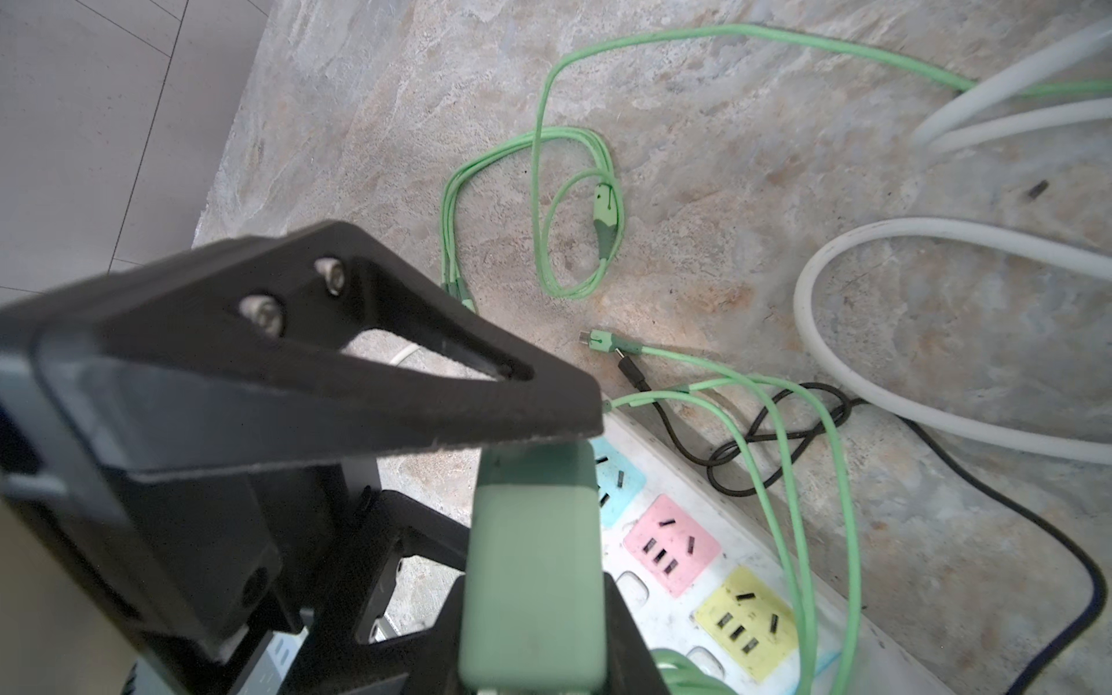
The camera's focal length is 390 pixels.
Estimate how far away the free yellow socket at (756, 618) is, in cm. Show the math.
Actual size ≈ 3.3 cm
Edge pixels: (725, 650), (778, 596)
Size in the image = √((778 − 725)² + (650 − 596)²) = 76 px
Depth = focal length × actual size / size in the image = 390 × 3.3 / 76 = 16.9 cm
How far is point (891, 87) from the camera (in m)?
0.180
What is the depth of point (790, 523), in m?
0.191
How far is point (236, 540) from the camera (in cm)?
8.4
